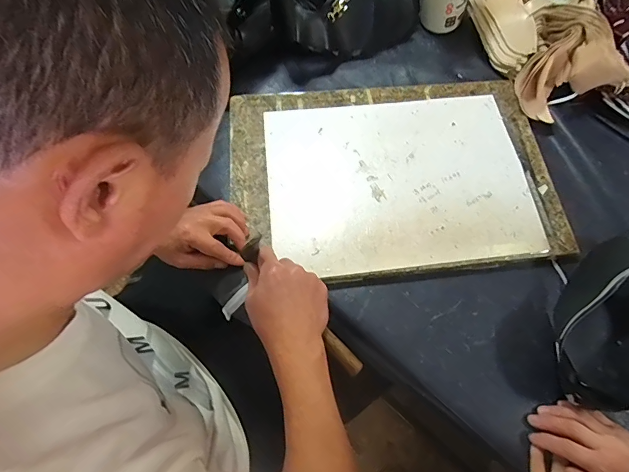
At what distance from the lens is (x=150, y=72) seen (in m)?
0.186

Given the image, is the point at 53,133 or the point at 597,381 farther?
the point at 597,381

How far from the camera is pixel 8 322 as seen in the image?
0.236m

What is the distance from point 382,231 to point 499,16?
43.8 centimetres

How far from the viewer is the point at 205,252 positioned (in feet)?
1.623

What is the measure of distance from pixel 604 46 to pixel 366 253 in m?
0.483

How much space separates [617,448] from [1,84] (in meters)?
0.585

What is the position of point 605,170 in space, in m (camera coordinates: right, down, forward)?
(0.462, -0.104, 0.567)

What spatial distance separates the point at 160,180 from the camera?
23.5 centimetres

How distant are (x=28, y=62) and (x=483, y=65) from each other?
70.0cm

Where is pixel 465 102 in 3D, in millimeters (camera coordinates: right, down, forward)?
(251, -221, 613)

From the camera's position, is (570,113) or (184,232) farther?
(570,113)

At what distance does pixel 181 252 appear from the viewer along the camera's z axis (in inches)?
19.61

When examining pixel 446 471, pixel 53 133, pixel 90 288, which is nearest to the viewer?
pixel 53 133

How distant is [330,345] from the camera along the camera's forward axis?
1.364 ft

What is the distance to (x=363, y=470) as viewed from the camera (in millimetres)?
1036

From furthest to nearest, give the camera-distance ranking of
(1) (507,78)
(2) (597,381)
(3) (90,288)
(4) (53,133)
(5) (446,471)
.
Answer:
(5) (446,471) > (1) (507,78) > (2) (597,381) > (3) (90,288) > (4) (53,133)

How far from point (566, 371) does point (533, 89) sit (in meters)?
0.435

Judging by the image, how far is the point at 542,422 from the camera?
42.6 cm

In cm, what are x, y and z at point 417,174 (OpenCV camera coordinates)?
(15.8, -9.4, 56.8)

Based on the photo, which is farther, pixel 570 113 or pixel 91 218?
pixel 570 113

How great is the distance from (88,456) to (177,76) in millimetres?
226

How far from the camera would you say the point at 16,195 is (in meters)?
0.187
